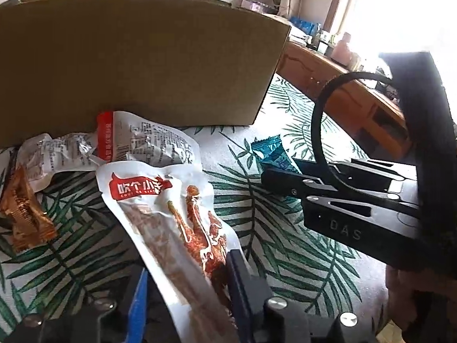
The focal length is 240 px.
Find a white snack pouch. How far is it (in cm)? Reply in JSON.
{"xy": [128, 136], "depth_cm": 17.0}
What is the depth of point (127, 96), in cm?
17.9
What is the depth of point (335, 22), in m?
1.223
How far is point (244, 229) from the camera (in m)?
0.163
